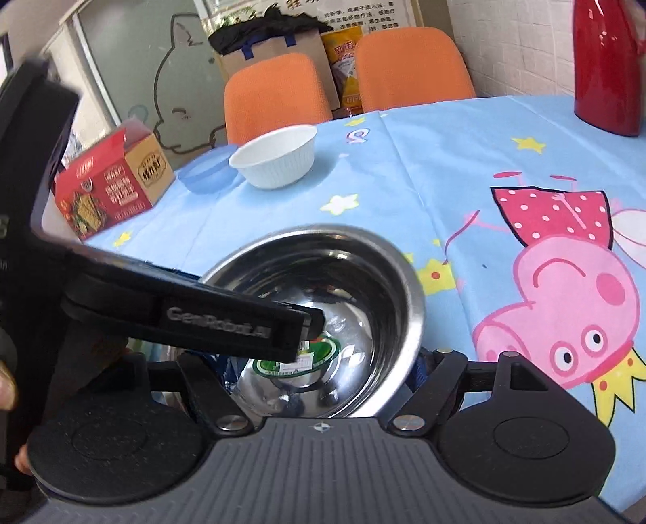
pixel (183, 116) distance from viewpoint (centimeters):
138
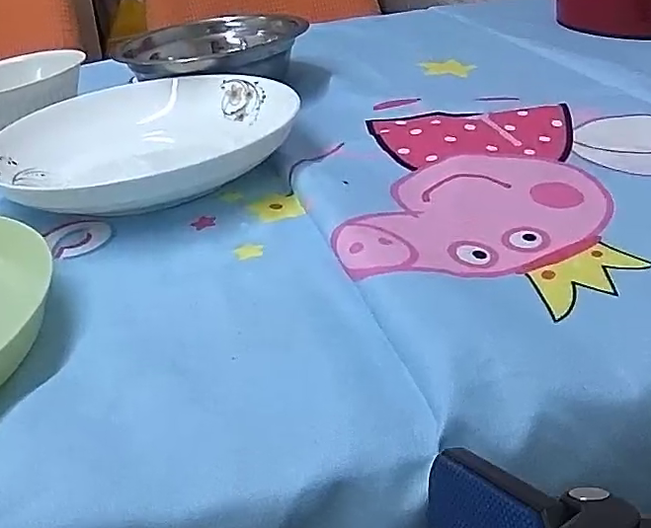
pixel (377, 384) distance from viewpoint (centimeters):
23
